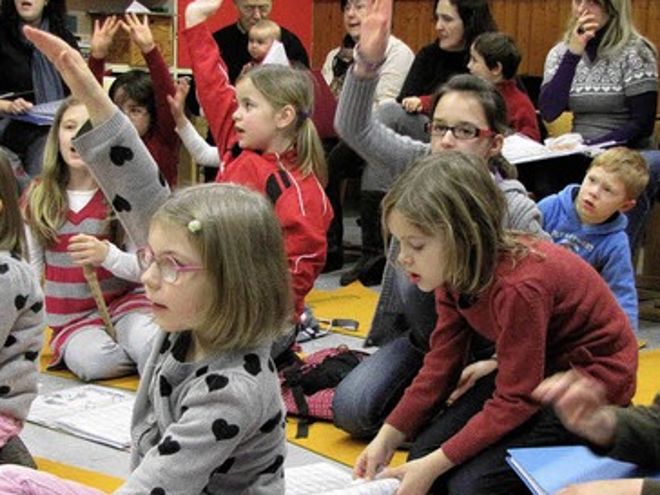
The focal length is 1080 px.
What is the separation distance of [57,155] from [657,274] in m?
2.64

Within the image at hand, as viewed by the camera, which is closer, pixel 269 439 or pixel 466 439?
pixel 269 439

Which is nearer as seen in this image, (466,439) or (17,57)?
(466,439)

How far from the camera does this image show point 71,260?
10.7 ft

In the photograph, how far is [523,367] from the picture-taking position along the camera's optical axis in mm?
2093

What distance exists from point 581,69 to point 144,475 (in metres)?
3.26

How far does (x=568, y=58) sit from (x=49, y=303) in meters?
2.31

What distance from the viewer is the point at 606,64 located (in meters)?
4.23

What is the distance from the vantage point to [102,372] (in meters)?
3.12

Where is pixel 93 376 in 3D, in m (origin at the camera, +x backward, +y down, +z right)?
(-3.12, 0.37, -0.68)

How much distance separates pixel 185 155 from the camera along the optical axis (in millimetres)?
5722

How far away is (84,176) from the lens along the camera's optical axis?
3280mm

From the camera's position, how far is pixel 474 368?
2515 mm

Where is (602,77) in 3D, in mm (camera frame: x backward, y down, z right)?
(-4237, -669, 1072)

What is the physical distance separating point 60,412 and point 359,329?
129cm

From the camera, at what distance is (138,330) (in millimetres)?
3136

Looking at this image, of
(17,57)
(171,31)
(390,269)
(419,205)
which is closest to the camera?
(419,205)

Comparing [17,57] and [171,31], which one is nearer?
[17,57]

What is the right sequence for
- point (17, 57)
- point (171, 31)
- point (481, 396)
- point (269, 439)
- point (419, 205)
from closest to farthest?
point (269, 439) → point (419, 205) → point (481, 396) → point (17, 57) → point (171, 31)

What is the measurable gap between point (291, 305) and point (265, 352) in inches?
3.8

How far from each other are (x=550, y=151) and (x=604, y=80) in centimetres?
41

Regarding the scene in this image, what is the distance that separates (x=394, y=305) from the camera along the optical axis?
116 inches

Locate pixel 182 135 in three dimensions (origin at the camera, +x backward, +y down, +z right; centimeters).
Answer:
(-354, -37, -48)
